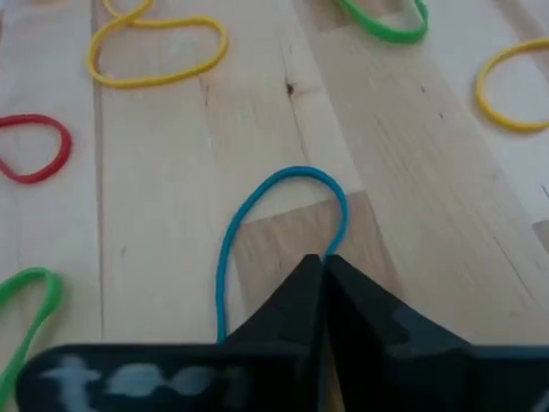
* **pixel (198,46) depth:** 15.8 cm
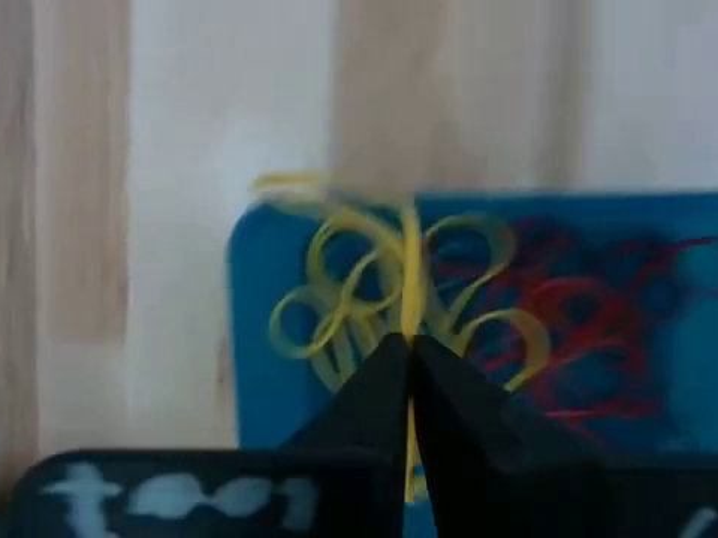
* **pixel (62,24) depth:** 21.2 cm
